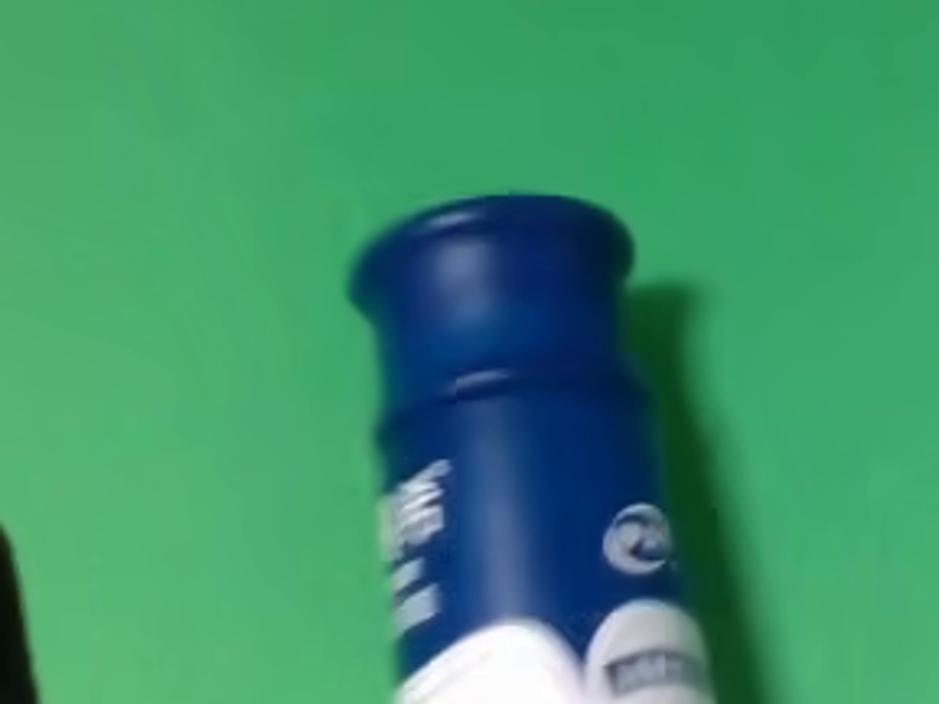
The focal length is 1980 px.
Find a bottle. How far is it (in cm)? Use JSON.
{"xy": [516, 536], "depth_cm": 30.6}
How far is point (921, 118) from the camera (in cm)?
40.8
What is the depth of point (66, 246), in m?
0.398
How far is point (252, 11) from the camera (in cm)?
43.8
